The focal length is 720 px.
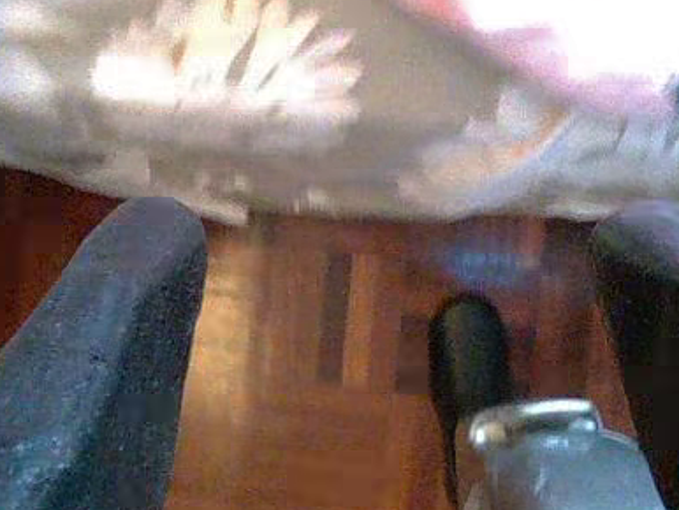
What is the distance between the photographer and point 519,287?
669mm

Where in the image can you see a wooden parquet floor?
(306, 356)

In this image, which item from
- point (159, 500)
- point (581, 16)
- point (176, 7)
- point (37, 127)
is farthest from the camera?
point (37, 127)

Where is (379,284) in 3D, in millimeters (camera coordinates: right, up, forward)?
(37, -26, 678)

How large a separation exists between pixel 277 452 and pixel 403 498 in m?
0.127

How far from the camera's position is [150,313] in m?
0.073

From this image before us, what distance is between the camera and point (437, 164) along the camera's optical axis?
11.99 inches

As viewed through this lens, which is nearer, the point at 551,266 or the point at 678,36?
the point at 678,36

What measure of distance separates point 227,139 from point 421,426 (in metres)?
0.456

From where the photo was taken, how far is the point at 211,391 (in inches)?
27.36

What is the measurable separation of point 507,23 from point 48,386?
20.0cm

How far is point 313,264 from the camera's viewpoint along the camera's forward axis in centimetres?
67.8

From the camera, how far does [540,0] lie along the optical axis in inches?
8.45

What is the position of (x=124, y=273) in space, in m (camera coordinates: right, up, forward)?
(-0.023, -0.002, 0.076)

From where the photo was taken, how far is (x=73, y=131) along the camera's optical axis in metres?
0.306

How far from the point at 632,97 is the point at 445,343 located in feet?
1.469

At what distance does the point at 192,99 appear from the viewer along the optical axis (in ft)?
0.893

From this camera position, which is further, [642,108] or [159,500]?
[642,108]
